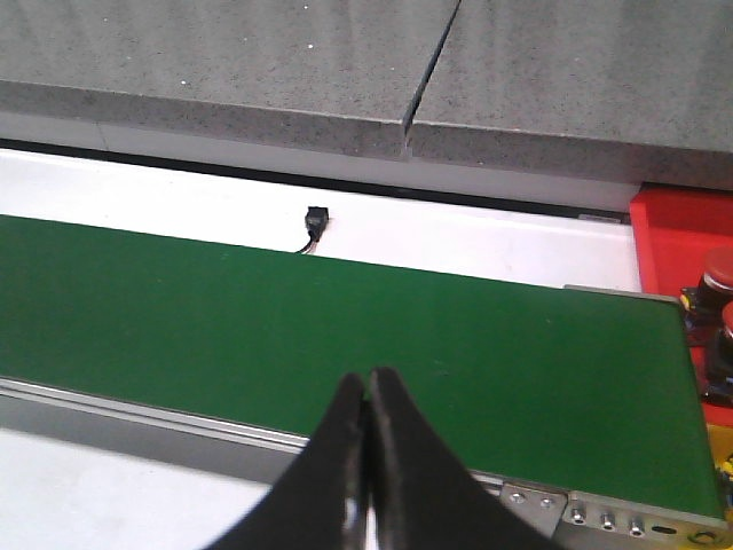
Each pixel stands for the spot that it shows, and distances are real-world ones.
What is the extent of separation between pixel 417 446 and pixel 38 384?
0.354 meters

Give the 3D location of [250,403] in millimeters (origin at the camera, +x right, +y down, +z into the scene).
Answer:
(-68, 86, 342)

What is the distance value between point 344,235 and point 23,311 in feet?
0.909

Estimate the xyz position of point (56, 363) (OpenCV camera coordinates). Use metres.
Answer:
(-0.200, 0.066, 0.370)

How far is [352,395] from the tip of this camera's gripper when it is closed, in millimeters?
20

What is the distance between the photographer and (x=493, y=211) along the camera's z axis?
0.575m

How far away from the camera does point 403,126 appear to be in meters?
0.529

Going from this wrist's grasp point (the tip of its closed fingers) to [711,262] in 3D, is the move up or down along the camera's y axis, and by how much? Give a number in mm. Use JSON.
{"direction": "up", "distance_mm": 31}

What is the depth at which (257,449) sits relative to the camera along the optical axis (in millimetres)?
344

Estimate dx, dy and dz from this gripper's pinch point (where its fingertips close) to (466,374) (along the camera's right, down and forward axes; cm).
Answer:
(6.1, 3.8, 23.5)

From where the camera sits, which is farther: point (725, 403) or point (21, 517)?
point (725, 403)

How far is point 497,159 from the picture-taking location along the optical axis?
0.531m

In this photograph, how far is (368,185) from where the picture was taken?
1.994 ft

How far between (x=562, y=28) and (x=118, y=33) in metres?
0.542

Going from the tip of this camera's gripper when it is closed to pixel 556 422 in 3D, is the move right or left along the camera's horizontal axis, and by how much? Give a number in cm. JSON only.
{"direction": "right", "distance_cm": 10.7}

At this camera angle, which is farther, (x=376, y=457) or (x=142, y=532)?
(x=142, y=532)

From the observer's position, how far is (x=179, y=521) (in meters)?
0.362

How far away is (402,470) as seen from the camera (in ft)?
0.252

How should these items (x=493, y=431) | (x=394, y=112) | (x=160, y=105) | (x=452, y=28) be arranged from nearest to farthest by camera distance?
1. (x=493, y=431)
2. (x=394, y=112)
3. (x=160, y=105)
4. (x=452, y=28)

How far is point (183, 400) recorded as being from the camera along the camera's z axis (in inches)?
13.59

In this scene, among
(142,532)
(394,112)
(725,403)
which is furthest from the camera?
(394,112)

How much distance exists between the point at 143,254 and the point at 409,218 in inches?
10.12

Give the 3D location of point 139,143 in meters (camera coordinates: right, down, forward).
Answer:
(-0.256, -0.135, 0.649)

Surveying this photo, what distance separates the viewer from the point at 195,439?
35.4 cm

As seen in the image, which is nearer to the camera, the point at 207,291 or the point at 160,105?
the point at 207,291

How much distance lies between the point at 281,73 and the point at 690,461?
50.8cm
